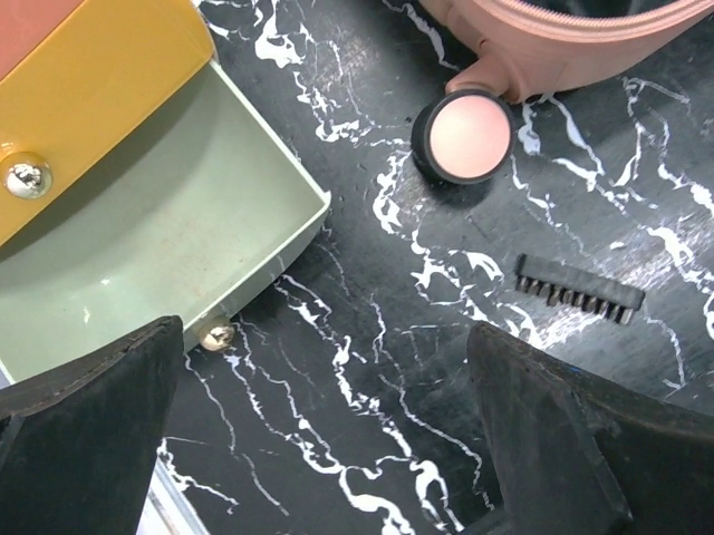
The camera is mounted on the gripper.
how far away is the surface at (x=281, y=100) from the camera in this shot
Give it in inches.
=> About 13.9 inches
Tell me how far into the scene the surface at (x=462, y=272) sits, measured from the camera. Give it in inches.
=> About 13.1 inches
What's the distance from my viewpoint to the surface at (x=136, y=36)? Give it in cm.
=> About 21.1 centimetres
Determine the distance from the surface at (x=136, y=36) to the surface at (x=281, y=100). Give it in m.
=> About 0.149 metres
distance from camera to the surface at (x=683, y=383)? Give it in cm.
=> About 31.4 centimetres
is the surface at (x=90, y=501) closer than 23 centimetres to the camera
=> Yep
